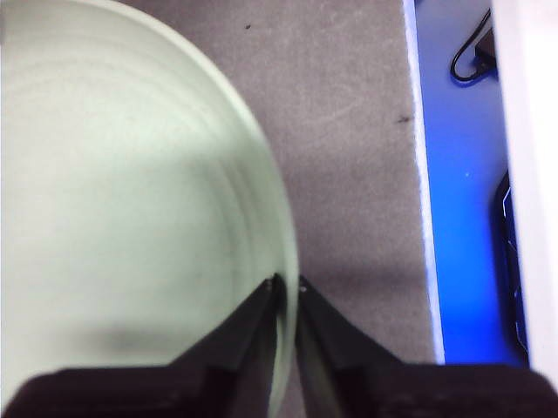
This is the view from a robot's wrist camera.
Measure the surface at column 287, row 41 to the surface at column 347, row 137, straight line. Approximately 3.9 in
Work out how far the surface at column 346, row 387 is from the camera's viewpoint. Approximately 2.8 in
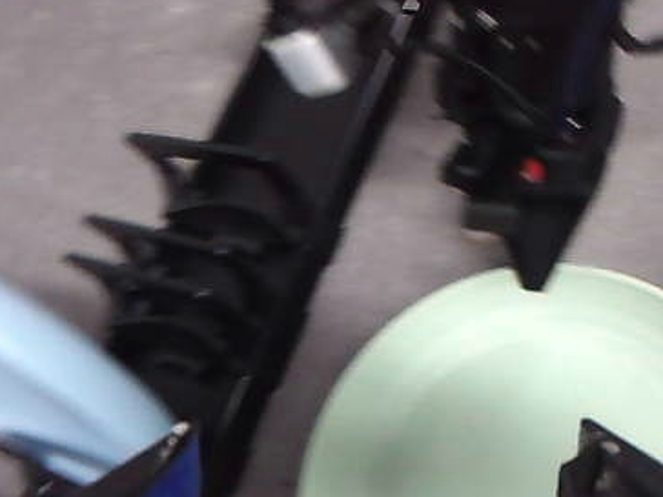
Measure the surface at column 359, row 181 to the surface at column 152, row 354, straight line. Approximately 6.1 in
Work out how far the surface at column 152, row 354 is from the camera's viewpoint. Approximately 18.8 in
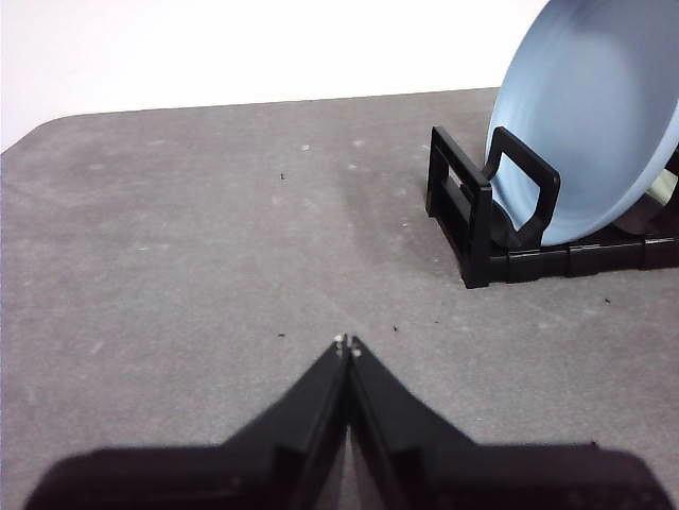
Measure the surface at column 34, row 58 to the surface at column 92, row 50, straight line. Approximately 3.2 in
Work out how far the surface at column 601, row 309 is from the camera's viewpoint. Approximately 12.4 in
